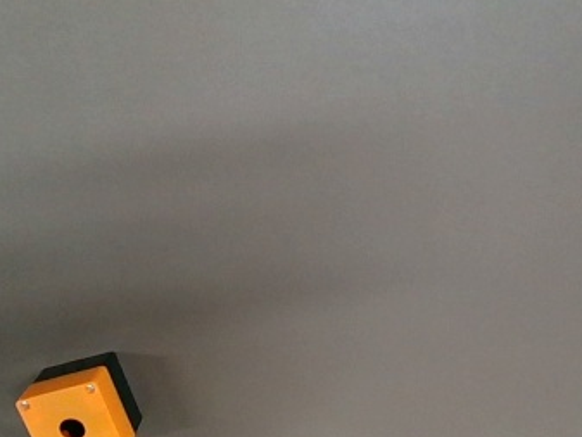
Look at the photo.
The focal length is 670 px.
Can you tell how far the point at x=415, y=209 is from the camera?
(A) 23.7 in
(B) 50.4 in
A
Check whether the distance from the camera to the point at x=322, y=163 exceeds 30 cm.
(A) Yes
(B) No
A
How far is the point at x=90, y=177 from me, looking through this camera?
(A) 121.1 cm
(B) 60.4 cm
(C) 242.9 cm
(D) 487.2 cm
B
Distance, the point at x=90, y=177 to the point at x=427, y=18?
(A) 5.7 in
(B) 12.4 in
B
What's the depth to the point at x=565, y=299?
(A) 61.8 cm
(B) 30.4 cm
A
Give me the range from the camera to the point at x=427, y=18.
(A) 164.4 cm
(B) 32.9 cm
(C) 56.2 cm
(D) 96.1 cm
C
